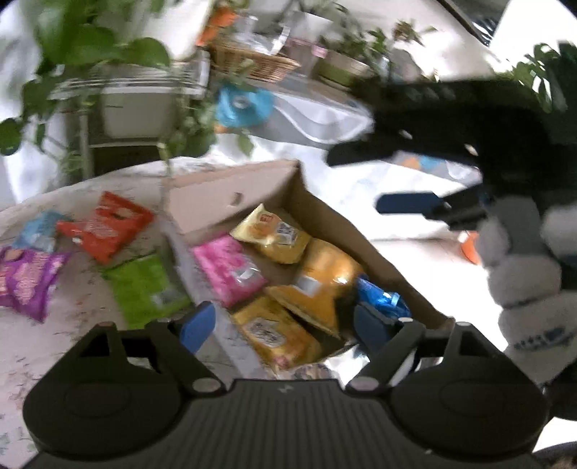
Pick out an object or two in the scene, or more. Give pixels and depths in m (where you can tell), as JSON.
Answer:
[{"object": "silver foil packet", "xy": [339, 364]}, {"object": "cardboard box", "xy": [231, 191], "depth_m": 0.303}]

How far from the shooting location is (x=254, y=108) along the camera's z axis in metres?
0.436

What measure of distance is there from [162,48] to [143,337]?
1.008 feet

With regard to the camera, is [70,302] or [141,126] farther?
[141,126]

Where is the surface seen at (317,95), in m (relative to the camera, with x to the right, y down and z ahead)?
(0.071, -0.321, 0.520)

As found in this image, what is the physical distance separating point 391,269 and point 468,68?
1120mm

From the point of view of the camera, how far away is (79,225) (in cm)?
23.7

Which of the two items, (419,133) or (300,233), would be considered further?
(300,233)

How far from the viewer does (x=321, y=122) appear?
1.647ft

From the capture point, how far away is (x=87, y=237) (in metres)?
0.230

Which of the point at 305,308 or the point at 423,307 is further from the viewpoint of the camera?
the point at 423,307

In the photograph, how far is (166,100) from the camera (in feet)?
1.609

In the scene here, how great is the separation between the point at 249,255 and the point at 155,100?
441 mm

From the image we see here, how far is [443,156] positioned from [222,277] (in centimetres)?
21.5

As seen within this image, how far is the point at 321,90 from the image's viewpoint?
0.574 metres

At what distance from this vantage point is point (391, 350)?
7.5 centimetres

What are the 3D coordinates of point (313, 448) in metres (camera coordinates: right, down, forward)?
(0.005, 0.039, 0.040)

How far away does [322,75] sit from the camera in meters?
0.677
